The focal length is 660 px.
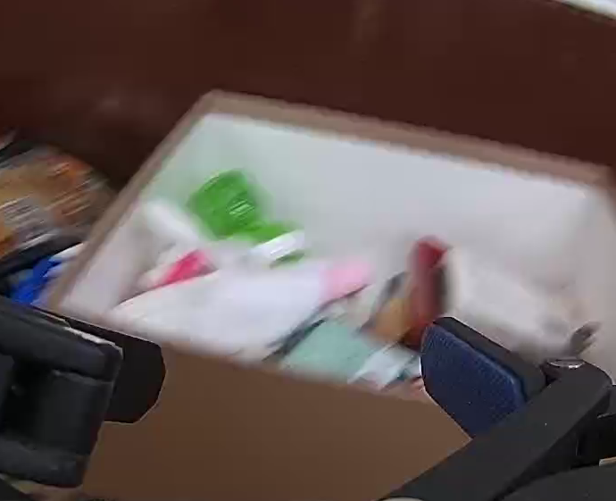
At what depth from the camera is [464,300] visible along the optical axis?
384mm

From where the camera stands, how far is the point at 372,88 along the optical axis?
0.448 m

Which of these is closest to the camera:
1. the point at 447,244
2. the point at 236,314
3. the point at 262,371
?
the point at 262,371

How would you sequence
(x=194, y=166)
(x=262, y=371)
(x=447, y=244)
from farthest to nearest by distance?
(x=447, y=244) → (x=194, y=166) → (x=262, y=371)

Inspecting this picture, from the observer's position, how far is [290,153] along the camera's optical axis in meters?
0.449

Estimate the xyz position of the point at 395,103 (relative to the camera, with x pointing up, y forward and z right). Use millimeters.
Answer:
(100, 451, 62)

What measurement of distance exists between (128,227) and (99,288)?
1.47 inches

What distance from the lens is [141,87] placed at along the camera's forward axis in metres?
0.456

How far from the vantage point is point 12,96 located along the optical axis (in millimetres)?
463

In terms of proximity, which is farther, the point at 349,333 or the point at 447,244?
the point at 447,244

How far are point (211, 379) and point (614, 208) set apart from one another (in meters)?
0.307

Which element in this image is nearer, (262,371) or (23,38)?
(262,371)

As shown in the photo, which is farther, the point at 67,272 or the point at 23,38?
the point at 23,38

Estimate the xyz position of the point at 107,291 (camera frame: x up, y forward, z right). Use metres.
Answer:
(-0.020, 0.294, -0.090)

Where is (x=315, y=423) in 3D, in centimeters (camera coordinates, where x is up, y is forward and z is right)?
(-6.5, 24.4, 0.4)

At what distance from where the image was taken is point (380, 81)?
44.5 centimetres

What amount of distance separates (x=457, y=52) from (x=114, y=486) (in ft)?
1.116

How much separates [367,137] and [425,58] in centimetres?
6.7

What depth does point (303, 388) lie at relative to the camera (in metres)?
0.234

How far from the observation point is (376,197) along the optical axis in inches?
17.99

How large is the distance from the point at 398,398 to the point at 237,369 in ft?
0.191

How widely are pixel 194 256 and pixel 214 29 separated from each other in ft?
0.602

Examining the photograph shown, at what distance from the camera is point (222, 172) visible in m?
0.434
